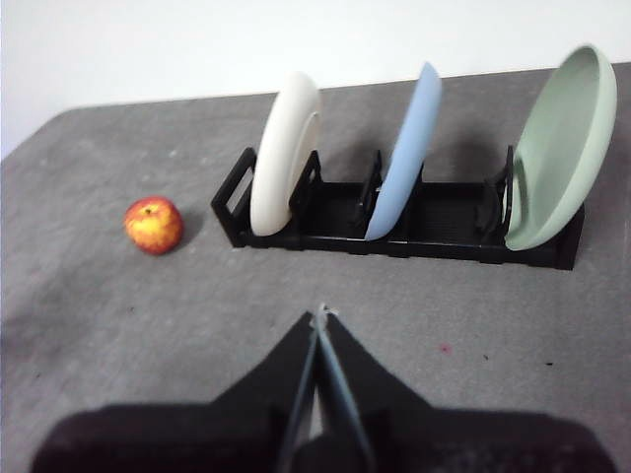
Which side should I shove the blue plate at (x=415, y=135) from, left or right, so it slides out of the frame across the closer side edge?
Left.

After spinning the image a full circle, would the apple lie right or left of centre?
Left.

